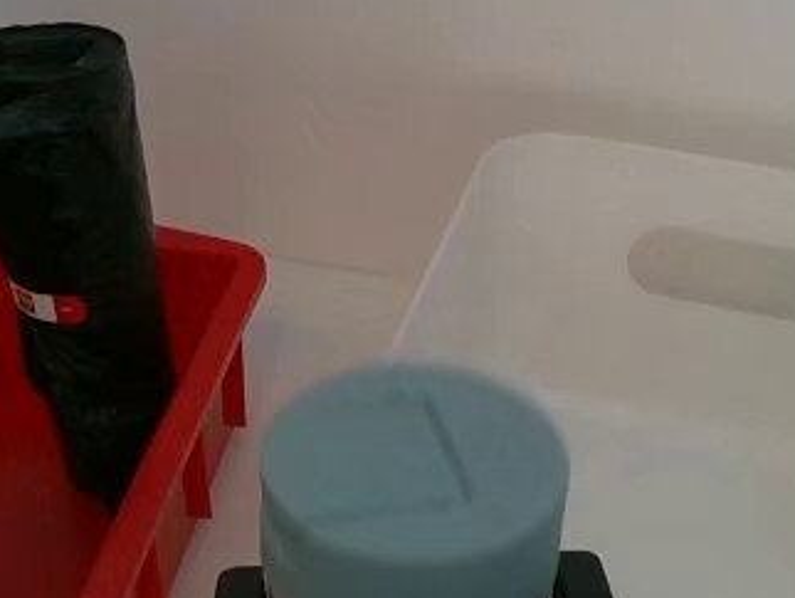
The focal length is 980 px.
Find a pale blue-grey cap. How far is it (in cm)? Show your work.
Position in the image: (411, 478)
Edges: (262, 509), (564, 509)
Apparent size = 564 − 262 = 302 px
True size ≈ 4.2 cm
Depth = focal length × true size ÷ apparent size = 980 × 4.2 ÷ 302 = 13.6 cm
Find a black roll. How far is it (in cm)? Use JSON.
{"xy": [43, 144], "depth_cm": 25.4}
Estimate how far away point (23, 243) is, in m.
0.275
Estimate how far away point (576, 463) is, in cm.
37.1
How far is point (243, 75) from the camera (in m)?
0.426
